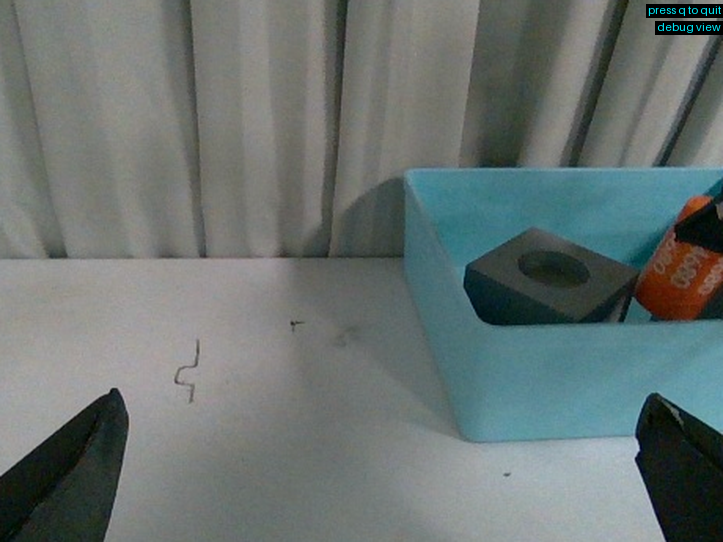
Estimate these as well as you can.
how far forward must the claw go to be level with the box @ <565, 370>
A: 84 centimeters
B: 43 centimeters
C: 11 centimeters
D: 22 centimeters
D
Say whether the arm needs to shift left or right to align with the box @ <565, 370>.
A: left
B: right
B
